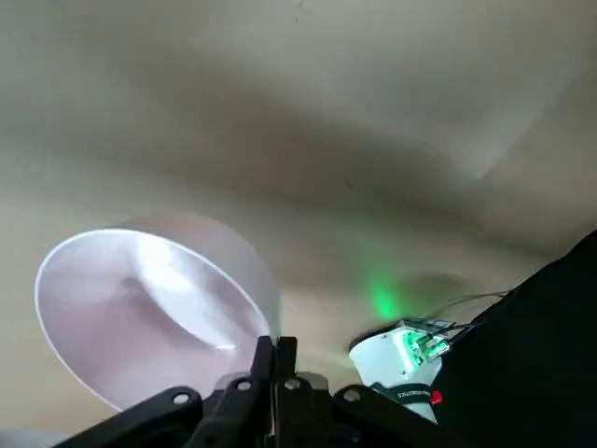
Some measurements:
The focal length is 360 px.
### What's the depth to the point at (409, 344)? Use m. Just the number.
0.717

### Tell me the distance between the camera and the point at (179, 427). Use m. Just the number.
0.096

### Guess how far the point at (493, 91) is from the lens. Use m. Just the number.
0.385

